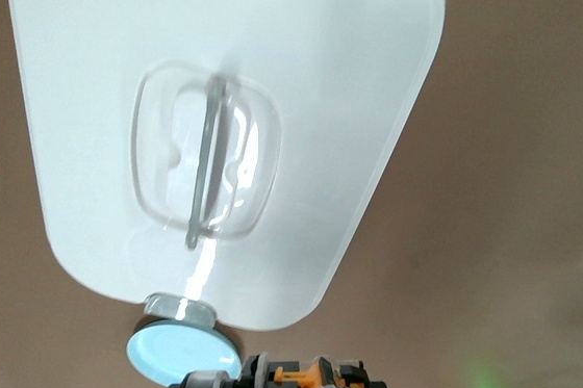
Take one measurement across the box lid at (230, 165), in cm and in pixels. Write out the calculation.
Real size ≈ 25.2 cm
Endpoints: (34, 165), (385, 165)
Apparent size = 385 - 34 = 351 px
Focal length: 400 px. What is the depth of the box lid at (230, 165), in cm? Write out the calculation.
Distance = focal length · real size / apparent size = 400 · 25.2 / 351 = 28.7 cm
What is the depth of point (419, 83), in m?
0.243
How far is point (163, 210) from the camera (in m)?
0.308
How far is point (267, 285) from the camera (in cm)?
35.1
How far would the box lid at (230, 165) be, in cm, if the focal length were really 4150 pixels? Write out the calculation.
Distance = focal length · real size / apparent size = 4150 · 25.2 / 351 = 297.9 cm
